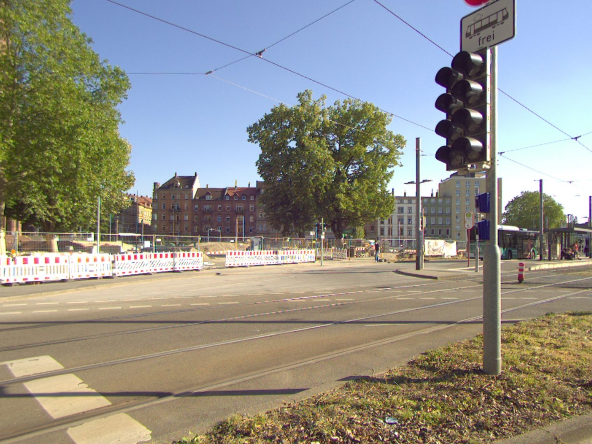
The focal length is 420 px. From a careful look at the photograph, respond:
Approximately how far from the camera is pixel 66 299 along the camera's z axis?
10337mm

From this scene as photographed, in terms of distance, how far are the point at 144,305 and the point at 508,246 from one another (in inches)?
1499

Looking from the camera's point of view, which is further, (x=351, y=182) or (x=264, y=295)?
(x=351, y=182)

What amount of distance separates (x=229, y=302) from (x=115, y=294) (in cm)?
392

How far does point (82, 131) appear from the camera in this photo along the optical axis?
25.4m

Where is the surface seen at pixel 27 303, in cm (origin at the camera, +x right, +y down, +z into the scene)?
(-650, 188, 962)

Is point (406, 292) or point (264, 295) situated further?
point (406, 292)

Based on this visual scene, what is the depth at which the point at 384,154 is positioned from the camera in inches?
2402

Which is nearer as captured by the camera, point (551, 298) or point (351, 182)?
point (551, 298)

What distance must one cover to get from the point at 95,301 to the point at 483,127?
372 inches

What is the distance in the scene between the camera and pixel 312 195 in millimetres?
53194

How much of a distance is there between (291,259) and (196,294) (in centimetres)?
2244

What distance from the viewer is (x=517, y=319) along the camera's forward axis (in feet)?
24.4

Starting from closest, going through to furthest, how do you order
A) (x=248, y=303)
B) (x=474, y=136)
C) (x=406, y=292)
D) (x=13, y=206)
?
(x=474, y=136) < (x=248, y=303) < (x=406, y=292) < (x=13, y=206)

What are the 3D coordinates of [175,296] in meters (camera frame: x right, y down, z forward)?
(-3.27, 1.92, 11.04)

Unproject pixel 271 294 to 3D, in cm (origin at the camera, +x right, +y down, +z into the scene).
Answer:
(-69, 194, 1147)

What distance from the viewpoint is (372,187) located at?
2333 inches

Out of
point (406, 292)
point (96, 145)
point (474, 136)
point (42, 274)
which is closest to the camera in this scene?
point (474, 136)

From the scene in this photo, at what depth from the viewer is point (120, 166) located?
4106 cm

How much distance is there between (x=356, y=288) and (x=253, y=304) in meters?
4.95

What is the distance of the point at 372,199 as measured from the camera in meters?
57.6

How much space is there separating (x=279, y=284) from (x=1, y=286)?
902 cm

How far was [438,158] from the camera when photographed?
4.65 m
